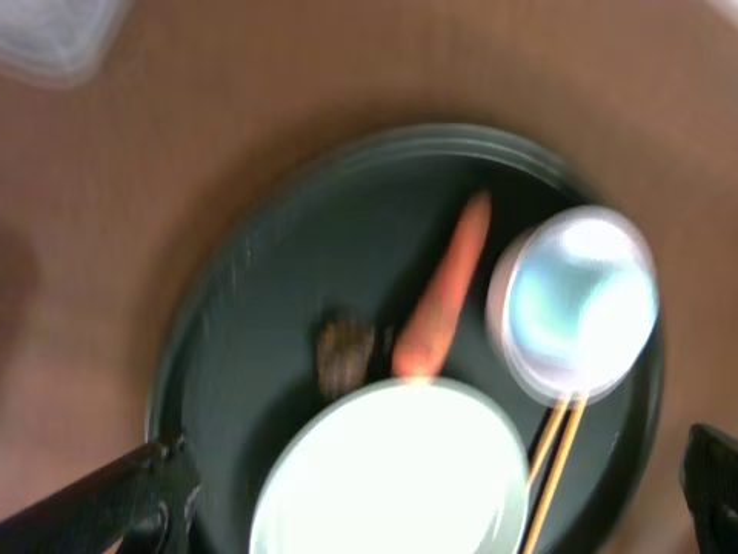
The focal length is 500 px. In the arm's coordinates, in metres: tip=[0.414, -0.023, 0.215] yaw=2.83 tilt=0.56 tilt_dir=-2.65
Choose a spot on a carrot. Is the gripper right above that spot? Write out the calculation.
Carrot: pixel (423, 343)
Spot straight below the gripper: (296, 310)
Gap right in the picture ≈ 0.072 m
Gap up in the picture ≈ -0.020 m
Picture right, in the arm's axes = (cos(yaw), sin(yaw)) = (cos(2.83), sin(2.83)) = (-0.952, 0.307)
Picture up, in the arm's axes = (-sin(yaw), cos(yaw)) = (-0.307, -0.952)
Move = gap right · picture right + gap up · picture up = 0.072 · (-0.952, 0.307) + (-0.020) · (-0.307, -0.952) = (-0.062, 0.041) m
Goal = tip + move = (0.414, -0.023) + (-0.062, 0.041) = (0.352, 0.018) m
Distance to move = √((-0.062)² + 0.041²) = 0.074 m
Lined up (within 0.02 m)? 0.074 ≥ 0.02, so no
